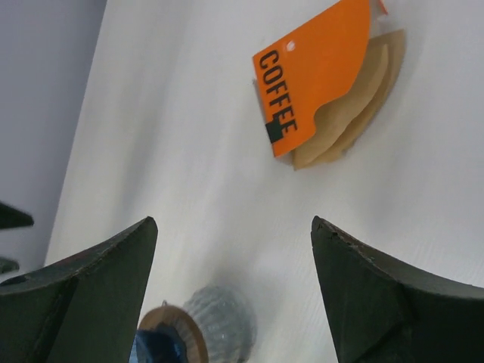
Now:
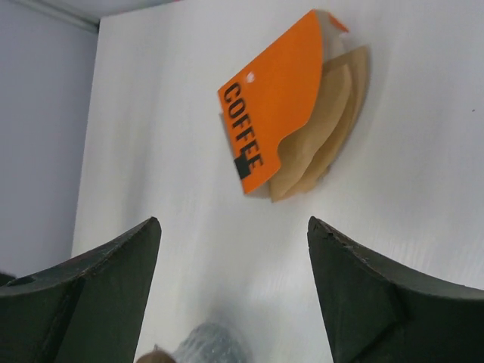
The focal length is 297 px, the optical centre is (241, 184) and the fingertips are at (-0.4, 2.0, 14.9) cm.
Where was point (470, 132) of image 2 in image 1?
out of view
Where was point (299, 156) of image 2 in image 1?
[331, 126]
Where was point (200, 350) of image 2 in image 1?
[204, 311]
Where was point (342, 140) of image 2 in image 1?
[370, 116]
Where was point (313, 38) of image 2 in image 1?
[361, 13]
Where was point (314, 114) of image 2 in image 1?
[354, 86]
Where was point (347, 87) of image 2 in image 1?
[384, 66]
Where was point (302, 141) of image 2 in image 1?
[334, 112]
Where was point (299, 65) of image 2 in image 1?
[344, 38]
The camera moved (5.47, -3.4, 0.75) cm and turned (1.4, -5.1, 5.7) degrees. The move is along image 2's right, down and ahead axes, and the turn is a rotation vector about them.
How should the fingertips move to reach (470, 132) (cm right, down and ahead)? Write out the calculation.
In image 1: out of view, so can't triangulate
Depth by eye ≈ 22.5 cm
Right of the camera ≈ 17.6 cm
Down from the camera ≈ -3.9 cm
From the fingertips = (right, down, depth) - fingertips = (17.6, -3.9, 22.5) - (-0.4, 2.0, 14.9) = (18.0, -5.9, 7.6) cm
If I closed now, would that point be between the fingertips? no
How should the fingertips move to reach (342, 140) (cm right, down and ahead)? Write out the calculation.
In image 1: (370, 116)
Lens distortion: small
Corrected for the turn = (370, 116) rotated by (-1.4, 5.1, -5.7) degrees = (394, 107)
Disparity in x = 394 - 342 = 52 px
Pixels from centre = 394 - 241 = 153 px
Depth = (focal length * move right - pixels from centre * move ahead) / disparity = (297 * 5.47 - 153 * 0.75) / 52 = (1624.59 - 114.75) / 52 = 1509.84 / 52 = 29.0 cm
Right of the camera = (x - centre x) * depth / focal length = (342 - 241) * 29.0 / 297 = 9.9 cm
Down from the camera = (y - centre y) * depth / focal length = (140 - 184) * 29.0 / 297 = -4.3 cm
From the fingertips = (right, down, depth) - fingertips = (9.9, -4.3, 29.0) - (-0.4, 2.0, 14.9) = (10.3, -6.3, 14.1) cm
If I closed now, would that point be between the fingertips? no
